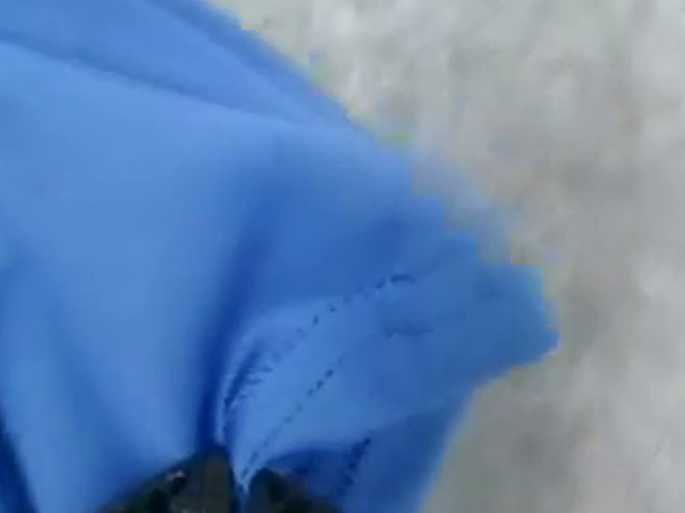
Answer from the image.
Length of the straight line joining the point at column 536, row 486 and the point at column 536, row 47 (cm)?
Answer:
7.0 centimeters
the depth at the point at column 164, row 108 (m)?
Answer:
0.126 meters
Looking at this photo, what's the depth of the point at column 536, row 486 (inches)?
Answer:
5.9 inches
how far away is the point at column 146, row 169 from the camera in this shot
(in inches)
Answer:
4.9 inches
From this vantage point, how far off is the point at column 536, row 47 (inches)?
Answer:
6.2 inches
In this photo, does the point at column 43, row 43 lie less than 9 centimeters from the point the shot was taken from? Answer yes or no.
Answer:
no
